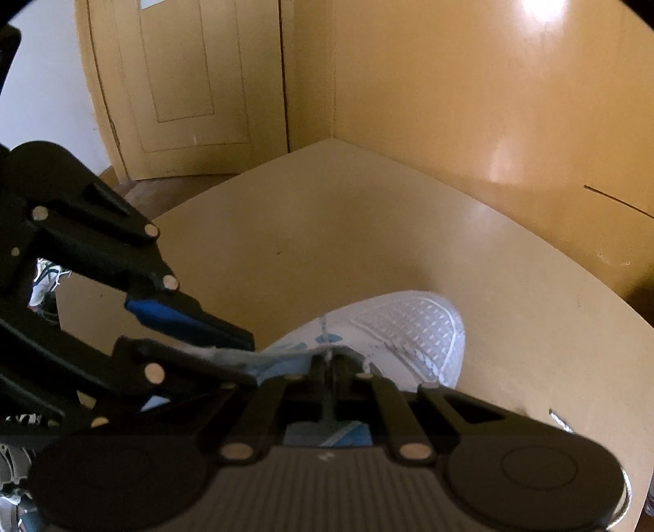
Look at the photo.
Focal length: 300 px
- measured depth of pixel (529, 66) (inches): 10.5
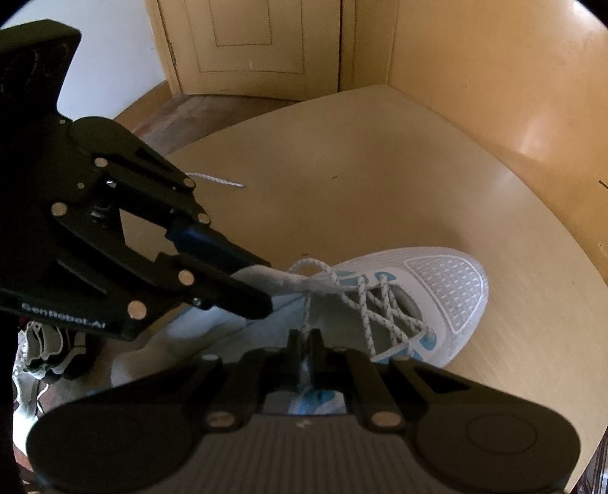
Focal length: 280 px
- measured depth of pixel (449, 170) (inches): 12.8
